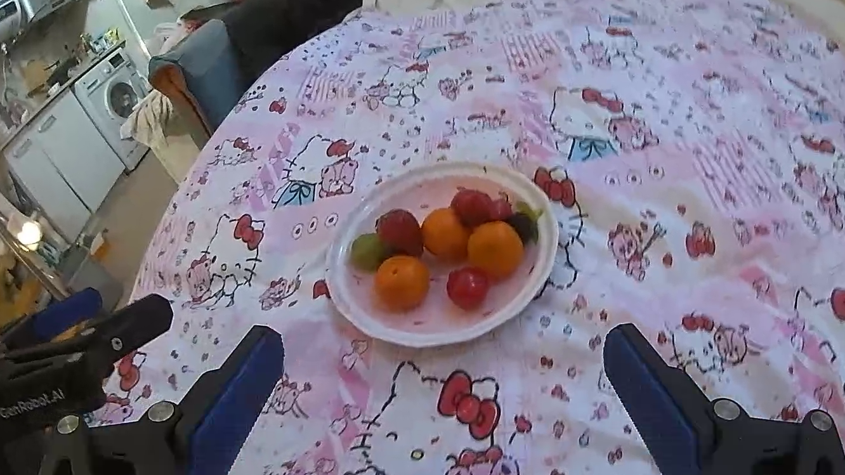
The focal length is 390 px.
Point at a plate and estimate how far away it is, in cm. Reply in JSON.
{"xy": [418, 191], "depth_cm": 39.4}
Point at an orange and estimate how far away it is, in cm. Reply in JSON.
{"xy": [495, 245], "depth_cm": 29.7}
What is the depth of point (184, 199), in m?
0.439
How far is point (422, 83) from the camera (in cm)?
55.3
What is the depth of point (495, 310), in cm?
28.4
